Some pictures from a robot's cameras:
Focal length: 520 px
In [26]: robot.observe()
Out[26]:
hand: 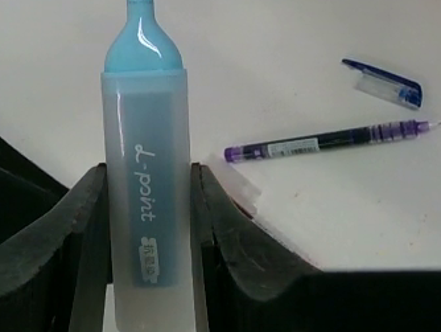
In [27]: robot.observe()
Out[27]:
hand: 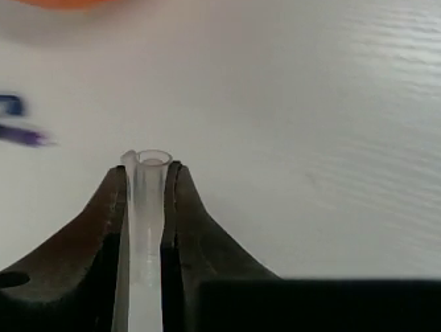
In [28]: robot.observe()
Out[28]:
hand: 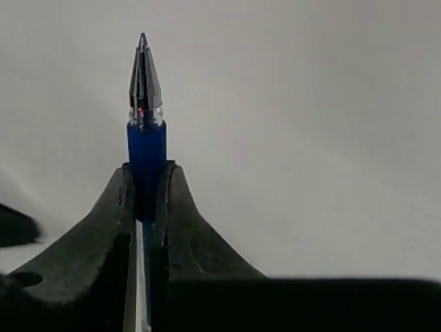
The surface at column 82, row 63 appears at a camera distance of 355 millimetres.
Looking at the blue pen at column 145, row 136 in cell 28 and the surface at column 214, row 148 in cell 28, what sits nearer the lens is the blue pen at column 145, row 136 in cell 28.
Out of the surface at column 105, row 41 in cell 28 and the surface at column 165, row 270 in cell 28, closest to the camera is the surface at column 165, row 270 in cell 28.
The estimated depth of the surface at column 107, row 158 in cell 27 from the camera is 285 millimetres.
